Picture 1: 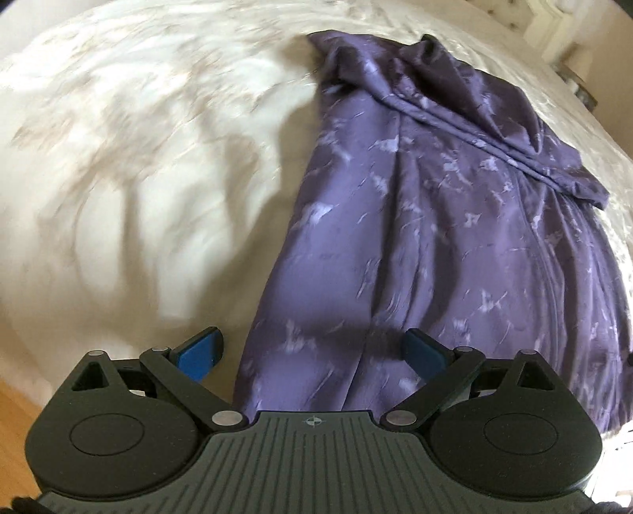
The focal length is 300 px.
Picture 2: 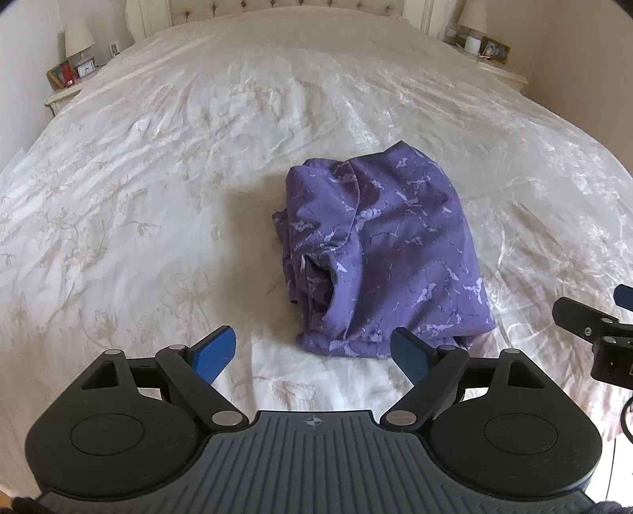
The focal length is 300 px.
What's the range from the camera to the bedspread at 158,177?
It's about 0.413 m away.
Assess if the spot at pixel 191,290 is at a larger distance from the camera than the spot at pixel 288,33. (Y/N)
N
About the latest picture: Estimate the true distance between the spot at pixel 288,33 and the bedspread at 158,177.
About 0.940 m, straight-line.
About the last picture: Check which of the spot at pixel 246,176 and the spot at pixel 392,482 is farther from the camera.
The spot at pixel 246,176 is further.
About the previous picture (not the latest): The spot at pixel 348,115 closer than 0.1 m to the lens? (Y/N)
N
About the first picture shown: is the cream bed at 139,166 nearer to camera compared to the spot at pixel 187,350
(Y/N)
N
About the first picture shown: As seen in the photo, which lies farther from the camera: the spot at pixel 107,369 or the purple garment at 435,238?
Farther: the purple garment at 435,238
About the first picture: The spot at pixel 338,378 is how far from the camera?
Depth: 0.132 m.
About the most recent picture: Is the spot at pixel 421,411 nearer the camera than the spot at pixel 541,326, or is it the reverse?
The spot at pixel 421,411 is closer to the camera.
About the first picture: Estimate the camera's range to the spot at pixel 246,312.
Approximately 0.150 m.
